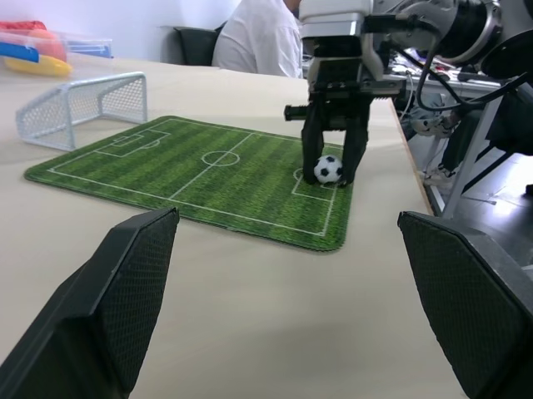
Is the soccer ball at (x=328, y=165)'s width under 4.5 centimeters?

yes

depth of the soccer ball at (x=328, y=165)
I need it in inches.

The soccer ball at (x=328, y=165) sits about 10.0 inches away.

